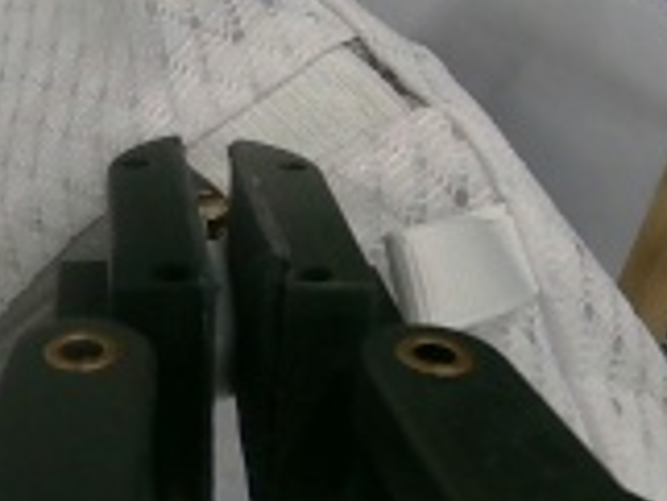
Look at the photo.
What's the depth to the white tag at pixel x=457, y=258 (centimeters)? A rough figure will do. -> 14 cm
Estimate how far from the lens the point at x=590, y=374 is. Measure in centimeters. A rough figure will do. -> 16 cm
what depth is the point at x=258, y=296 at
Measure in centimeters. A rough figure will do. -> 9 cm
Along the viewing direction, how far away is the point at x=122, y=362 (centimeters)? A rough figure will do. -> 7 cm
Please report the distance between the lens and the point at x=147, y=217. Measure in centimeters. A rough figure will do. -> 9 cm
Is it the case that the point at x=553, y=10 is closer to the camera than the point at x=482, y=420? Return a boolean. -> false
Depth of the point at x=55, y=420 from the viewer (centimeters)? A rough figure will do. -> 7 cm
